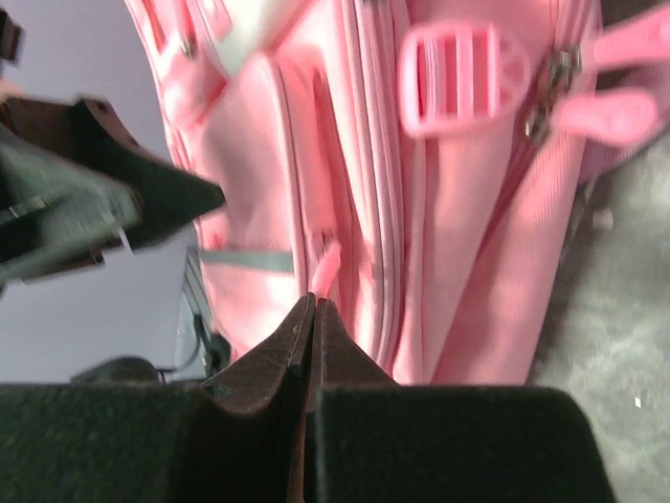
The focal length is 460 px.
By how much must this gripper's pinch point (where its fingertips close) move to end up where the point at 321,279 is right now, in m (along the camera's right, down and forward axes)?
(0.001, -0.008, 0.020)

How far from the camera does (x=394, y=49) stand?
0.15m

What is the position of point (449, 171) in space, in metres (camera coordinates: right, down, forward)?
(0.038, -0.027, 0.152)

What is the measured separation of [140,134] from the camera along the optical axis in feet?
1.97

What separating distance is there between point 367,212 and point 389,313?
37mm

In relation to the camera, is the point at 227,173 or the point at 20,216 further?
the point at 227,173

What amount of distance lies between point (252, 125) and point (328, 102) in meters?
0.06

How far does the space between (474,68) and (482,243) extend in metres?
0.06

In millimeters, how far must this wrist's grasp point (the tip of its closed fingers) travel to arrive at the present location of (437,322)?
47

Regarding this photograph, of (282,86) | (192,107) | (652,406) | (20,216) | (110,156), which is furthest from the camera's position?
(192,107)

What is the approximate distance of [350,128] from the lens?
0.16 m

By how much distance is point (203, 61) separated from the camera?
284 millimetres

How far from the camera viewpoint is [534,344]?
0.17 metres

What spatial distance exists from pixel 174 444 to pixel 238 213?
0.23m

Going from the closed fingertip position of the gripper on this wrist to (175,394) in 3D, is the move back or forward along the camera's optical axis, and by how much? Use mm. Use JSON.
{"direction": "back", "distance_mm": 116}

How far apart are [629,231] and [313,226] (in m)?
0.11

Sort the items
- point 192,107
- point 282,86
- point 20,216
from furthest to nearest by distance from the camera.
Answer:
1. point 192,107
2. point 20,216
3. point 282,86

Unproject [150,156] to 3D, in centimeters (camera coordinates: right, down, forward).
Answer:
(-10.6, -5.4, 25.9)

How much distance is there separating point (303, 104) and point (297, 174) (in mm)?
26

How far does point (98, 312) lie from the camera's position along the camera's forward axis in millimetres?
679

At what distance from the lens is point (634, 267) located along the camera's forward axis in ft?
0.49

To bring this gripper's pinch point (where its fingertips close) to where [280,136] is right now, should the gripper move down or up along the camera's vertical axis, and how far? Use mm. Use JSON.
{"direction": "up", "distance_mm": 62}

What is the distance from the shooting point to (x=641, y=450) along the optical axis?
14.5 cm

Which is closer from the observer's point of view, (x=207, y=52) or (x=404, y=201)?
(x=404, y=201)

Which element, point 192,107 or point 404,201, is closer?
point 404,201

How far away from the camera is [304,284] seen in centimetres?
17.5

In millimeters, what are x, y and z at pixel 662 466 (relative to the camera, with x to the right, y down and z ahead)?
(102, 67, 140)
